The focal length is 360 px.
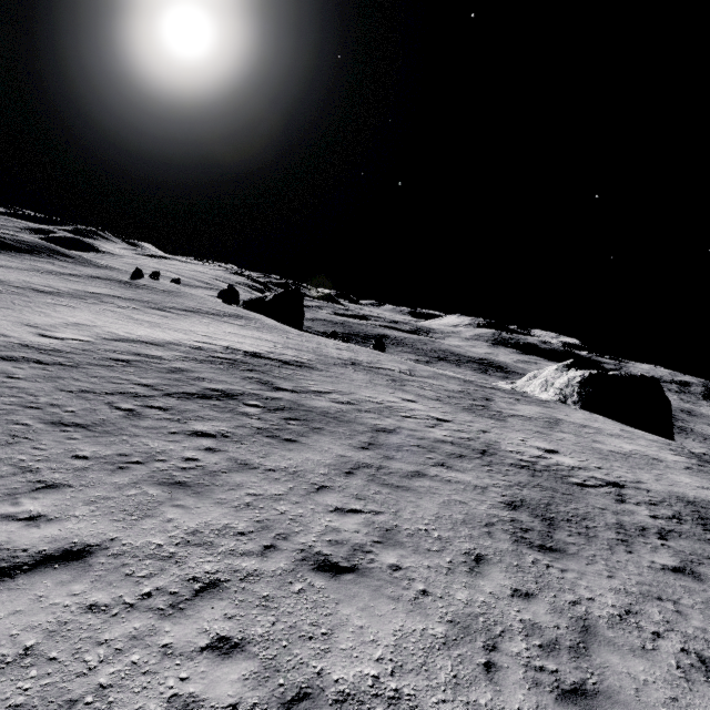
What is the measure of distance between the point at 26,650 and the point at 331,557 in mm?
4451

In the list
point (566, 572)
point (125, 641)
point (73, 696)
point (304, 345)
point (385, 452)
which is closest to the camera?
point (73, 696)

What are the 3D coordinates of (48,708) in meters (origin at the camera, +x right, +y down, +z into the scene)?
(-3.24, 3.73, 3.75)

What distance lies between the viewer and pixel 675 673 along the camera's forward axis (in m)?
6.20

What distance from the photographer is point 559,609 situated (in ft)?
23.3

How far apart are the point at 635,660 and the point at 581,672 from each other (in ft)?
4.56

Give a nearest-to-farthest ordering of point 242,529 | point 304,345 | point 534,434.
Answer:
point 242,529 → point 534,434 → point 304,345

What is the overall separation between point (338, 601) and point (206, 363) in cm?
1544

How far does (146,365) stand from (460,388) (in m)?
22.8

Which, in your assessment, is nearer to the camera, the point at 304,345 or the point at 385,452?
the point at 385,452

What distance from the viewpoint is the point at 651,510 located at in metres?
13.6

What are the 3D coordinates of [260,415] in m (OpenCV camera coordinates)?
(-3.60, 2.30, 13.49)

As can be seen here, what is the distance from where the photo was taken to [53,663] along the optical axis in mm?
4148

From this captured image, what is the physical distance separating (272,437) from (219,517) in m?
4.49

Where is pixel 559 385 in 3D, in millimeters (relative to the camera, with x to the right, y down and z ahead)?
(23135, 3448, 40125)

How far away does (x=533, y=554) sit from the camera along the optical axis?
8828 millimetres

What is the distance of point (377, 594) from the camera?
251 inches

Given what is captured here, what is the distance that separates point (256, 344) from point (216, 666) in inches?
964

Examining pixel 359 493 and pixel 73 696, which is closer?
pixel 73 696

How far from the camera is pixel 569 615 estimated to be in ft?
23.0

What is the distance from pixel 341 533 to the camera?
783 cm

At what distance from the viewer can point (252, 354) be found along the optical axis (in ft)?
78.3

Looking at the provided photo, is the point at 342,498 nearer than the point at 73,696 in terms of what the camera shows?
No
